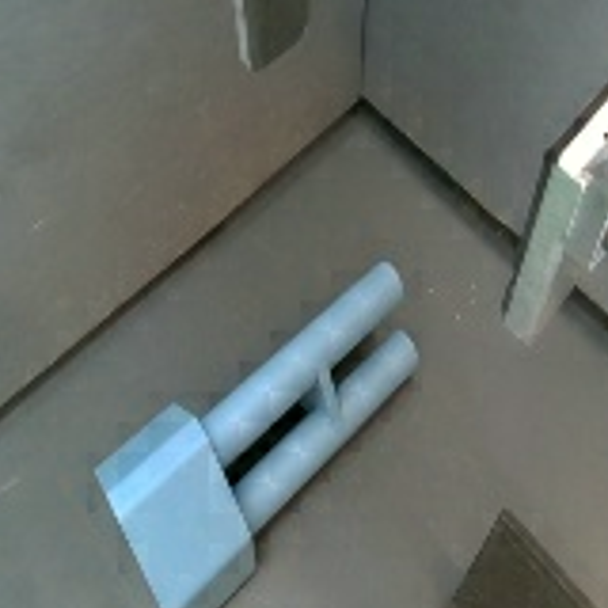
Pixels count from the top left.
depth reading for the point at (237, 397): 262mm
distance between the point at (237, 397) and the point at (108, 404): 96mm
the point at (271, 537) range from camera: 287mm
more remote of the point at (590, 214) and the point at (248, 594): The point at (248, 594)
